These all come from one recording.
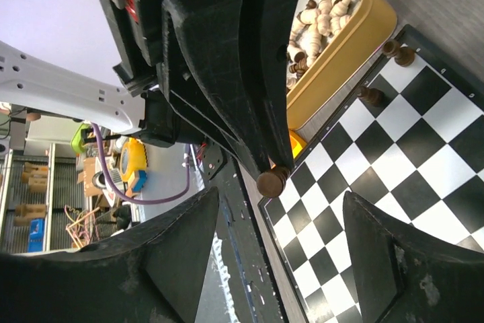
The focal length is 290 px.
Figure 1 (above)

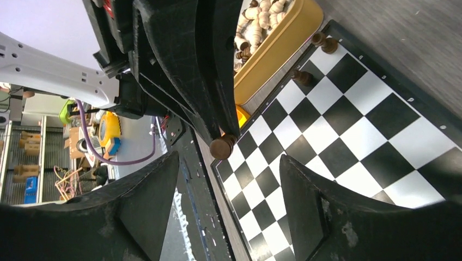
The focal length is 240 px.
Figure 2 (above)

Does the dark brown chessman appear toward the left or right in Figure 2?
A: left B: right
B

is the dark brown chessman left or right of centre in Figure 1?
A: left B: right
B

